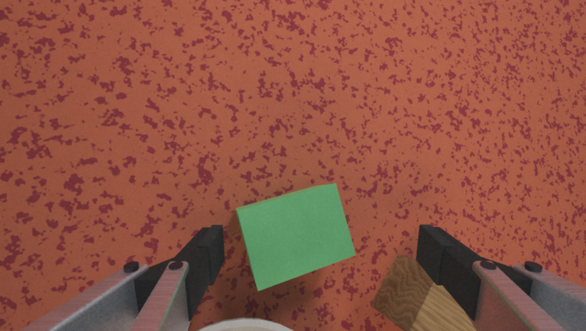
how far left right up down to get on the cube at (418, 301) right: 5.1 cm; down: 3.4 cm
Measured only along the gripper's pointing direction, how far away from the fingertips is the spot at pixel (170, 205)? 2.0 cm
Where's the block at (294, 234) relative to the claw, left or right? left
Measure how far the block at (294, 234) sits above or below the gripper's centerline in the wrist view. up: 0.6 cm
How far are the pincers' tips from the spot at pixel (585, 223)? 23.7 cm
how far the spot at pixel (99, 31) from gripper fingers 16.3 cm
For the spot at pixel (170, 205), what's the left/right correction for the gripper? left: 7.9 cm
